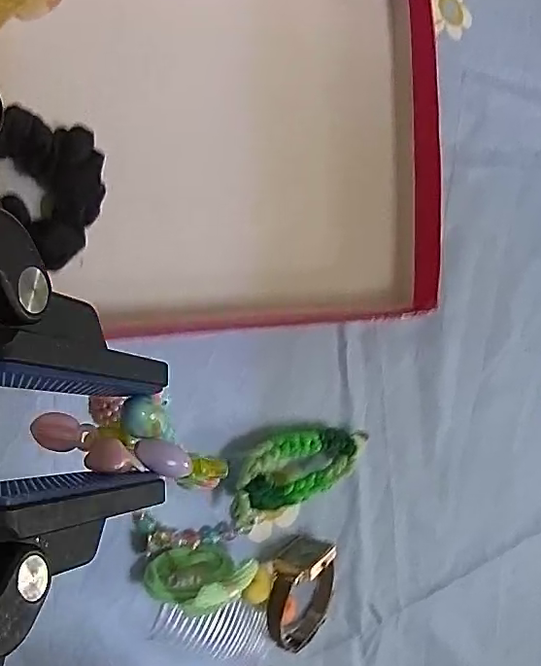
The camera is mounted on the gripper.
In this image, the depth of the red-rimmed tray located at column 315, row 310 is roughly 12 in.
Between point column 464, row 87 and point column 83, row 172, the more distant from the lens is point column 464, row 87.
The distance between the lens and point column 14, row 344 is 3 in.
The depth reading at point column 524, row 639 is 19 in.
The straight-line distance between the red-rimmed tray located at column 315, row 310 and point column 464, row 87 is 8 in.
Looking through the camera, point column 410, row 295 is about 13 in away.
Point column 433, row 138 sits 13 in from the camera.
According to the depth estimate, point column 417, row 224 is 13 in from the camera.
